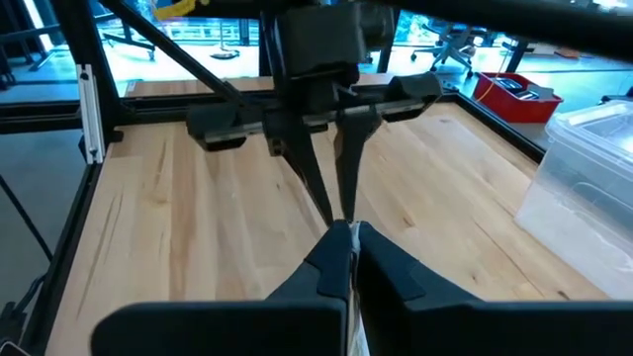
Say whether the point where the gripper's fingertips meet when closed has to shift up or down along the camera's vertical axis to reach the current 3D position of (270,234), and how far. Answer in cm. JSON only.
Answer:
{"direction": "down", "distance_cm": 5.1}

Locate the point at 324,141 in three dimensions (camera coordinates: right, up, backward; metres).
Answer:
(0.004, 0.065, -0.569)

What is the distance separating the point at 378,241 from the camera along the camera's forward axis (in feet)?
0.287

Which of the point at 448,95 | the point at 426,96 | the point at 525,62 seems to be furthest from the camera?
the point at 525,62

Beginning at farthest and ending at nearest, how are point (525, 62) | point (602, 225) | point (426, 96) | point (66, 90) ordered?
point (525, 62) > point (66, 90) > point (602, 225) > point (426, 96)

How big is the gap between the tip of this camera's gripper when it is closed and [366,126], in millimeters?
136

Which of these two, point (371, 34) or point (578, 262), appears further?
point (578, 262)

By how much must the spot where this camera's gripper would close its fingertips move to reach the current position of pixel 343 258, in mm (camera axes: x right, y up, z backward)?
(-5, -1, 32)

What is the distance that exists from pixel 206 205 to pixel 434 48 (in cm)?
352.7

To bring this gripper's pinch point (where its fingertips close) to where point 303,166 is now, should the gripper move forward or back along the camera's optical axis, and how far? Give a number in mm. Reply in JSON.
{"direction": "forward", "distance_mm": 114}

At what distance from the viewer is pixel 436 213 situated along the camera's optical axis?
454 millimetres

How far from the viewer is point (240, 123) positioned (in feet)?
0.731

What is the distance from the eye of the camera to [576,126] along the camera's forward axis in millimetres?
371

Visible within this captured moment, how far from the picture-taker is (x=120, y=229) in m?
0.380

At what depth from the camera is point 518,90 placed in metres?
2.522

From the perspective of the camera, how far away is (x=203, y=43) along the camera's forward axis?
10.135ft

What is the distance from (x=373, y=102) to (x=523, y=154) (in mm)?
503

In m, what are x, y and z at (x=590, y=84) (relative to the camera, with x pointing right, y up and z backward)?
(2.765, 0.970, -3.272)

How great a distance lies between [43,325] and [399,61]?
340.4 cm

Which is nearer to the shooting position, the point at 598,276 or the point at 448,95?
the point at 598,276

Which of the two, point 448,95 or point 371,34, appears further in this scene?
point 448,95

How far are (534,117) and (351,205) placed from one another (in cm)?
277.3

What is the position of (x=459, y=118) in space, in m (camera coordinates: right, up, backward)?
(0.300, 0.133, -0.702)

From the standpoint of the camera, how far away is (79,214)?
15.55 inches

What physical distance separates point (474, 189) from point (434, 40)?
3.551 meters

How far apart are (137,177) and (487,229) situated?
1.625 feet

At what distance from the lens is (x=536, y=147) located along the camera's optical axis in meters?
0.594
